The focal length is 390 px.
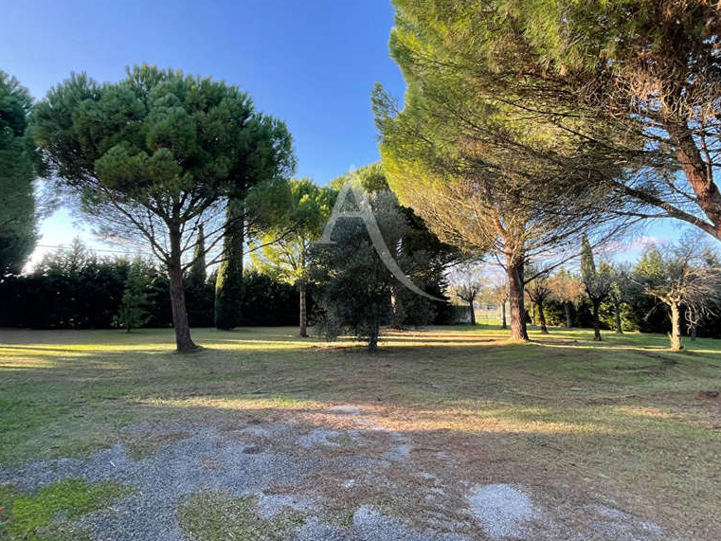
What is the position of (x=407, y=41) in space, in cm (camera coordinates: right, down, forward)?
(85, -404, 639)

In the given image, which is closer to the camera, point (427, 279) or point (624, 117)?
point (624, 117)

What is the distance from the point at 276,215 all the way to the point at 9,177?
5632 mm

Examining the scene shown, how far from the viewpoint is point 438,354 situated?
10.3 meters

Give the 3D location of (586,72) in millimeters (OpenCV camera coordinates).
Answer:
(2775, -2431, 4375)

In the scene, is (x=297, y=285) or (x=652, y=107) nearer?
(x=652, y=107)

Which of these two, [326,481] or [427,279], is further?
[427,279]

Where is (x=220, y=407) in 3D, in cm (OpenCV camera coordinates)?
(-169, 164, 507)

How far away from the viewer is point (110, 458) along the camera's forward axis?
3456mm

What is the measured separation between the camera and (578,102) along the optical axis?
15.3 ft

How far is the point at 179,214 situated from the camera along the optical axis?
34.0 ft

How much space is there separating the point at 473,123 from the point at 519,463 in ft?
14.5

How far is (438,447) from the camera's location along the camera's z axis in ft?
11.9

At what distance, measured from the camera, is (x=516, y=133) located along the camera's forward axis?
225 inches

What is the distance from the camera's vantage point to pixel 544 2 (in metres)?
3.69

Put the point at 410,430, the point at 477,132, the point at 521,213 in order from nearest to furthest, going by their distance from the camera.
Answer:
the point at 410,430
the point at 477,132
the point at 521,213

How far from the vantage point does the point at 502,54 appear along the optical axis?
4.64 m

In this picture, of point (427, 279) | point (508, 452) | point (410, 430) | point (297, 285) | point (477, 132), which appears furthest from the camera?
point (297, 285)

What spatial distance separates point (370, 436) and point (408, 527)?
5.35 feet

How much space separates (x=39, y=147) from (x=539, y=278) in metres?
16.3

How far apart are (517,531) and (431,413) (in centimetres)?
248

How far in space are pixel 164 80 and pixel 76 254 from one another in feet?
39.3

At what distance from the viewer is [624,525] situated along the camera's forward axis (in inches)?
92.8
